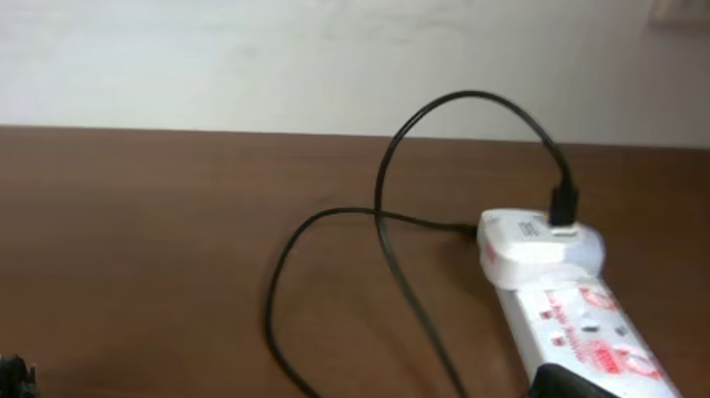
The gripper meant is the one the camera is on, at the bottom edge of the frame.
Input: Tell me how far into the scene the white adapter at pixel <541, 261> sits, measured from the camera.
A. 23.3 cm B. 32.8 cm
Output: B
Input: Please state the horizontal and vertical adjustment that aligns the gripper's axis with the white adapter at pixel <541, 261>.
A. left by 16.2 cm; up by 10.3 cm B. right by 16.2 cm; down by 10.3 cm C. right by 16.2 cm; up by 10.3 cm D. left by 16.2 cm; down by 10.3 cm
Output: B
